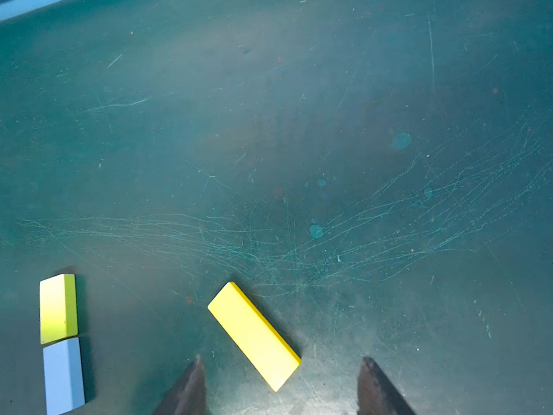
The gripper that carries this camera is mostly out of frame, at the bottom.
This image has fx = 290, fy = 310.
Question: Quick one: is the light blue block located at (60, 356) leftward of the tool tip?
Answer: yes

Question: Along the line the hand is pointing, how far ahead of the fingertips does the slanted orange-yellow block located at (242, 321) lie?
Answer: approx. 13.2 centimeters

Question: I'm aiming for the lime-green block located at (58, 289): left or right from here?
Answer: left

Question: What's the horizontal offset of the slanted orange-yellow block located at (242, 321) from the tool tip in this view?
Answer: left: 3.0 centimeters

Question: From the tips of the fingers, how far forward along the approach axis is the light blue block located at (60, 356)?
Answer: approx. 13.4 centimeters

